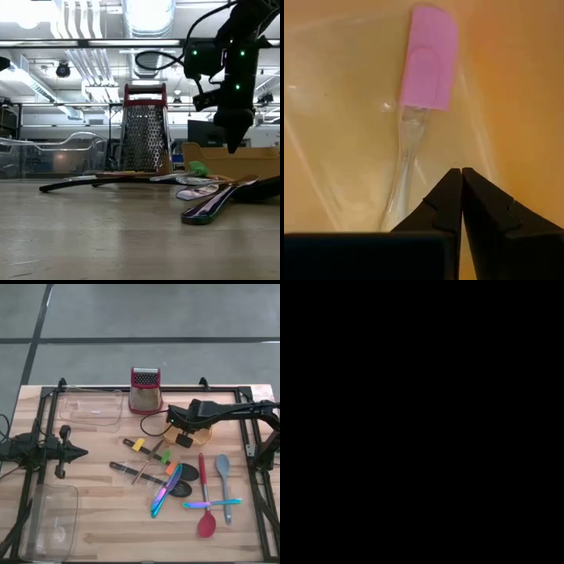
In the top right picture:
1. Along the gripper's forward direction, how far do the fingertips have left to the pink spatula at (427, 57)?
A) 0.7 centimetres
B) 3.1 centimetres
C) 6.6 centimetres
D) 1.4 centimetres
C)
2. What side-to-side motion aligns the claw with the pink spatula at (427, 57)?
2.0 centimetres to the left.
